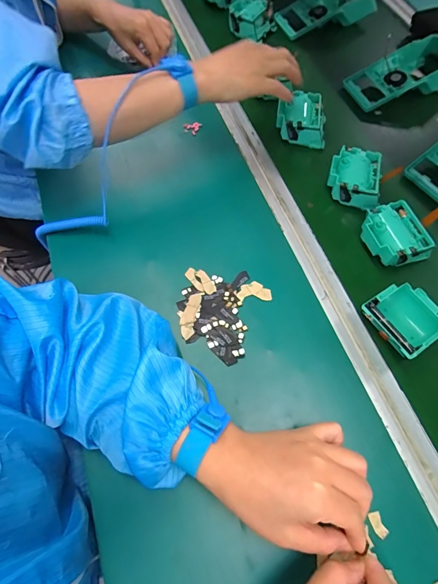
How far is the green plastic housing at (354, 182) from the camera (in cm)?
47.5
